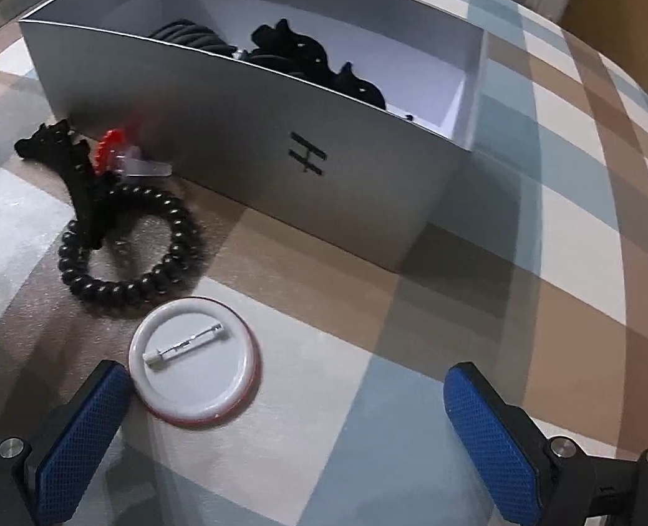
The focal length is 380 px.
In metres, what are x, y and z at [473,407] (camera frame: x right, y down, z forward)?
(0.042, 0.040, 0.096)

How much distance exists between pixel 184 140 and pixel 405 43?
111 millimetres

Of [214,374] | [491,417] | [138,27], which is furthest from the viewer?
[138,27]

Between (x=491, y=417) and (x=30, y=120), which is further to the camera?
(x=30, y=120)

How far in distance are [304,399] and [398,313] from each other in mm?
45

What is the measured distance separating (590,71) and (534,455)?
0.424 meters

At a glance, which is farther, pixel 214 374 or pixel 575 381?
pixel 575 381

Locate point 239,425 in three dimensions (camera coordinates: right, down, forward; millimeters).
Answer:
(-25, 50, 109)

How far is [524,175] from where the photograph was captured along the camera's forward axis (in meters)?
0.188

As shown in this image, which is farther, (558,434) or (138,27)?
(138,27)

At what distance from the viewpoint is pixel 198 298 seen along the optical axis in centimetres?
12.4

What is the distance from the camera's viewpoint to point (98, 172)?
0.127 m

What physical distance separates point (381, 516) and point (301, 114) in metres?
0.123

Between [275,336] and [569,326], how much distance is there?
12.9 centimetres

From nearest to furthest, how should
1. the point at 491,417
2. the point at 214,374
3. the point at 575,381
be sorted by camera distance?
the point at 491,417
the point at 214,374
the point at 575,381

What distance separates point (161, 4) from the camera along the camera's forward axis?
0.176 metres

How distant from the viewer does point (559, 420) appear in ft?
0.409

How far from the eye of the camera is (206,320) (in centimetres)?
12.2

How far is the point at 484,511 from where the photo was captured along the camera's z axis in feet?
0.345

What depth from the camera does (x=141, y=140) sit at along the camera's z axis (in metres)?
0.139

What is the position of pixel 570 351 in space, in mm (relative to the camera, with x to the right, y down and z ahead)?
(109, 39, 140)

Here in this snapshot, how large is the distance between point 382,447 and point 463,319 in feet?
0.188

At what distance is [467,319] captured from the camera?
0.140 metres
